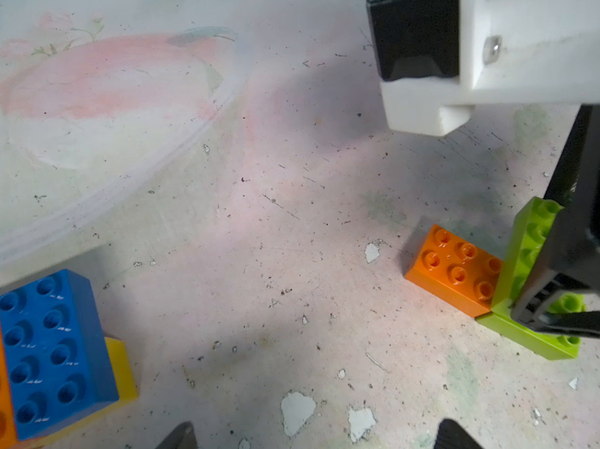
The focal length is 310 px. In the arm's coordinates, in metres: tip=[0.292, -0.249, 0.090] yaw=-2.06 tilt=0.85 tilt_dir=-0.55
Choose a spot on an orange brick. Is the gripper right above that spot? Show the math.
Orange brick: at (453, 269)
Spot straight below the gripper: (306, 405)
Gap right in the picture: about 0.082 m
Gap up in the picture: about 0.066 m
Picture right, in the arm's axes = (cos(yaw), sin(yaw)) = (cos(-2.06), sin(-2.06)) = (-0.470, -0.883)
Picture up, in the arm's axes = (-sin(yaw), cos(yaw)) = (0.883, -0.470)
Move = gap right * picture right + gap up * picture up = 0.082 * (-0.470, -0.883) + 0.066 * (0.883, -0.470) = (0.020, -0.103) m
Target = tip + move = (0.292, -0.249) + (0.020, -0.103) = (0.312, -0.352) m
Length of the move = sqrt(0.020^2 + (-0.103)^2) = 0.105 m
Lined up (within 0.02 m)? 0.105 >= 0.02, so no
